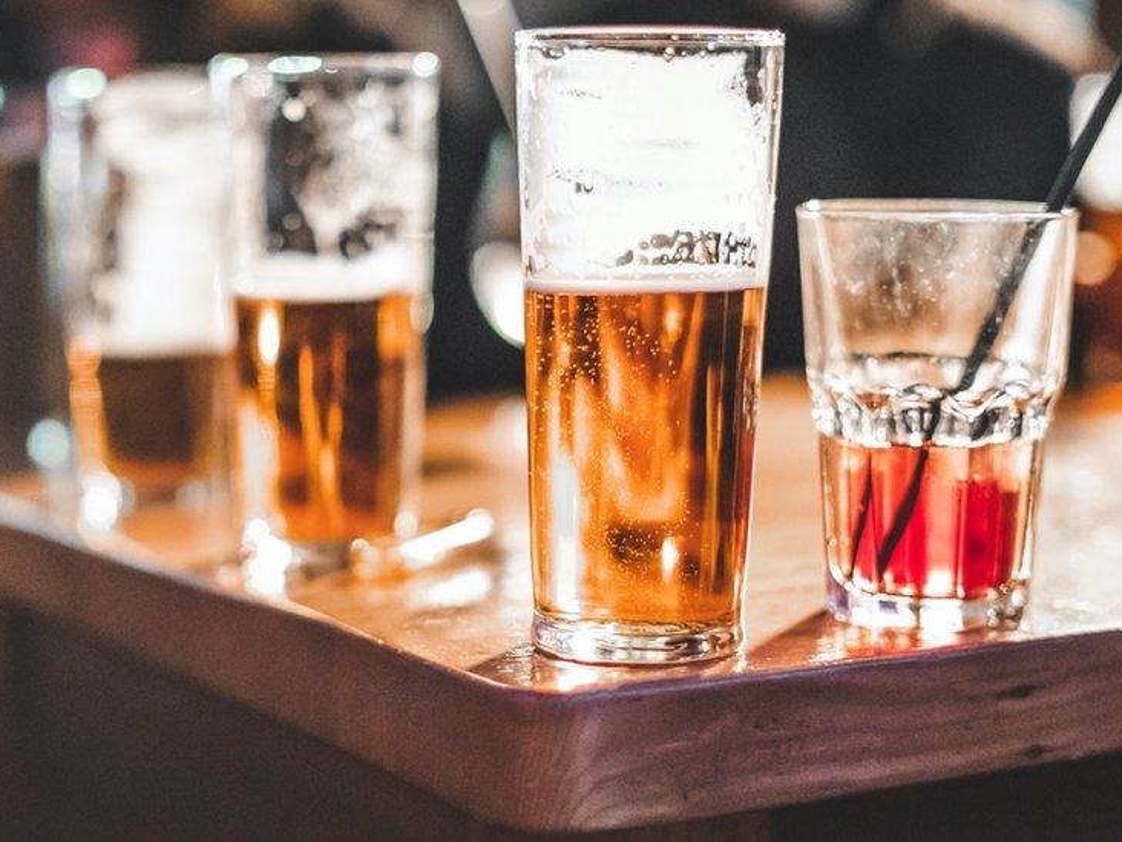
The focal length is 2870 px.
Before the grasp: does the drinking glass located at column 641, row 327 fit within a 0.09 meters grip aperture? Return JSON.
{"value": true}
What's the overall length of the drinking glass located at column 641, row 327? I need it in m. Return JSON.
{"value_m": 0.151}
Report the depth value at the drinking glass located at column 641, row 327. I need it in m. Return JSON.
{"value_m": 0.690}
